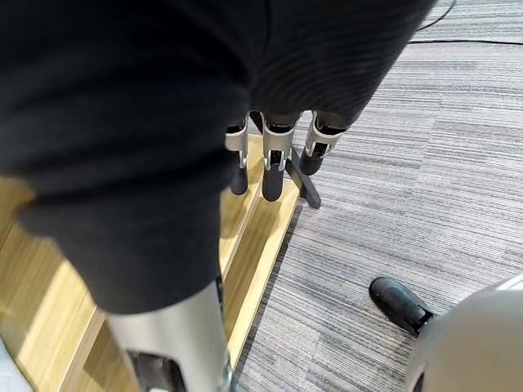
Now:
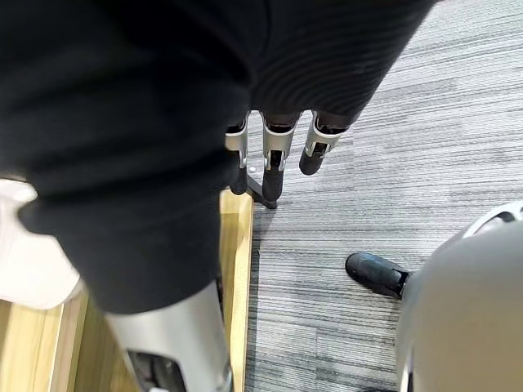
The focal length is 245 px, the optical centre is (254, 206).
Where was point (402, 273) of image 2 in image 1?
[426, 313]
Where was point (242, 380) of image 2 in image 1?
[238, 354]
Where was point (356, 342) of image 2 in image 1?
[356, 360]
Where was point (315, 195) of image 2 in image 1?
[361, 208]
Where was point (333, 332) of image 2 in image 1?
[336, 343]
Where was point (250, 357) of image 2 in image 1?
[250, 336]
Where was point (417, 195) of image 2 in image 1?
[470, 241]
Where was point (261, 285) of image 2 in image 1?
[280, 275]
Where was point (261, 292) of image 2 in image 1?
[277, 282]
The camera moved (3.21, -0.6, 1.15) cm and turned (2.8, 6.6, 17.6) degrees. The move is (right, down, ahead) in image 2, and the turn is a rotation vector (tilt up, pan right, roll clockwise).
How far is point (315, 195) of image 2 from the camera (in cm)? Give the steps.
Same point in image 1: (361, 208)
Lens distortion: small
With the camera's turn undone = (361, 208) rotated by (-2.8, -6.6, -17.6) degrees = (327, 193)
Shift in x = 327 - 315 = 12 px
Pixels from centre = 327 - 254 = 73 px
Depth = (focal length * move right - pixels from centre * move ahead) / shift = (245 * 3.21 - 73 * 1.15) / 12 = (786.45 - 83.95) / 12 = 702.5 / 12 = 58.5 cm
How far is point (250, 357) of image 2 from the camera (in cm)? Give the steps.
Same point in image 1: (250, 336)
Lens distortion: small
With the camera's turn undone = (250, 336) rotated by (-2.8, -6.6, -17.6) degrees = (264, 351)
Shift in x = 264 - 250 = 14 px
Pixels from centre = 264 - 254 = 10 px
Depth = (focal length * move right - pixels from centre * move ahead) / shift = (245 * 3.21 - 10 * 1.15) / 14 = (786.45 - 11.5) / 14 = 774.95 / 14 = 55.4 cm
